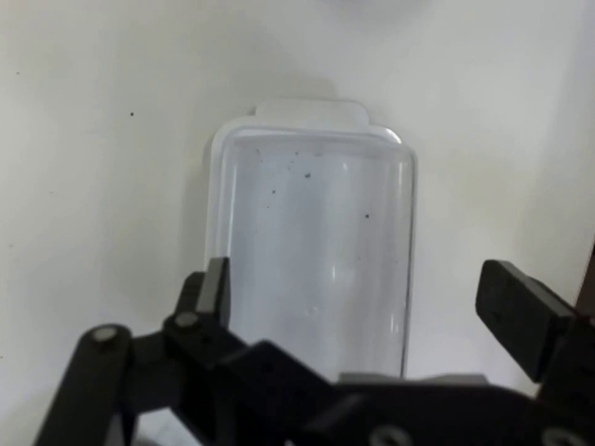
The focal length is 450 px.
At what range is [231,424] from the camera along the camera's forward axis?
97mm

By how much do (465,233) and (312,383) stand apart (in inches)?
7.84

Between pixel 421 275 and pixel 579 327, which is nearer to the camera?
pixel 579 327

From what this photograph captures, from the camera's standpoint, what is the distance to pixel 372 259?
26.0 cm

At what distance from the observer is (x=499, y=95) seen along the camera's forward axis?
10.19 inches

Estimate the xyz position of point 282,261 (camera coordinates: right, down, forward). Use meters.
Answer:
(-0.009, 0.022, 0.256)

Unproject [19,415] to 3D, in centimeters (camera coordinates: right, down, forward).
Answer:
(-16.5, 11.5, 26.1)

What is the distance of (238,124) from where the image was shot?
25.3 centimetres

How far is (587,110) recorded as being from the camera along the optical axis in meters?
0.262

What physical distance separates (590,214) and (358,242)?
5.12 inches

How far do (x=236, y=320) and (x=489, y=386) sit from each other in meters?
0.175

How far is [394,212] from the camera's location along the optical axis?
260 millimetres

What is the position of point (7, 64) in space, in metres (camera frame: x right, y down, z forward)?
(-0.163, -0.089, 0.246)

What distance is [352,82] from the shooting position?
254 mm

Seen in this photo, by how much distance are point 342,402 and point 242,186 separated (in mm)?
185

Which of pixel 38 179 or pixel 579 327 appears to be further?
pixel 38 179

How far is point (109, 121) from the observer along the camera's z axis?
250 mm

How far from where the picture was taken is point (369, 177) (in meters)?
0.255

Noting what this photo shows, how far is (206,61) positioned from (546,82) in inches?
7.39

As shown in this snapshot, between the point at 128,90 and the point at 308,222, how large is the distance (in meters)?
0.125
